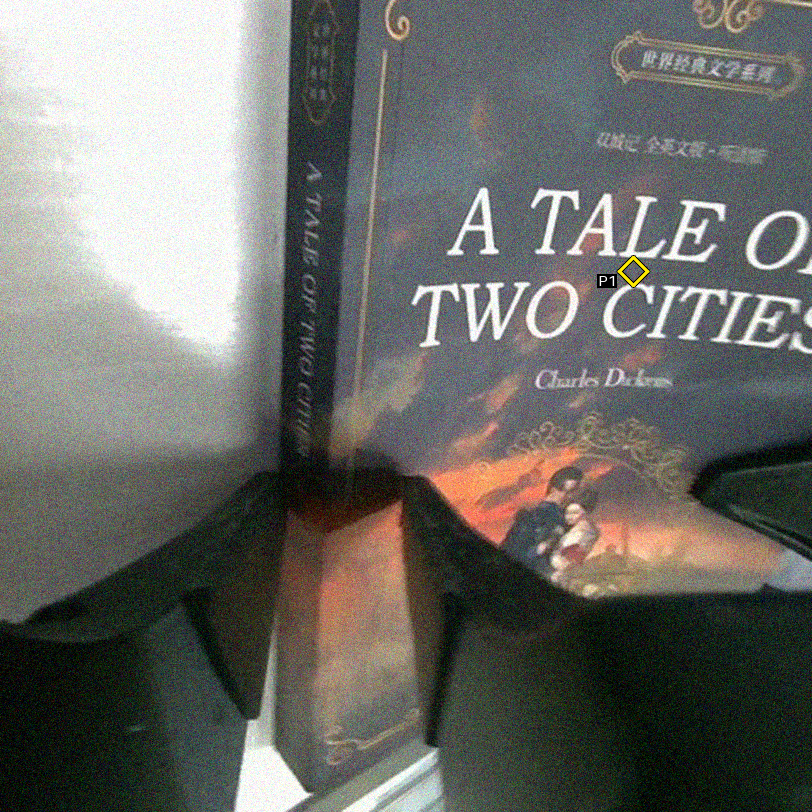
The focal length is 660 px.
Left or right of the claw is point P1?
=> Right.
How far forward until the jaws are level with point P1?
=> 0.027 metres.
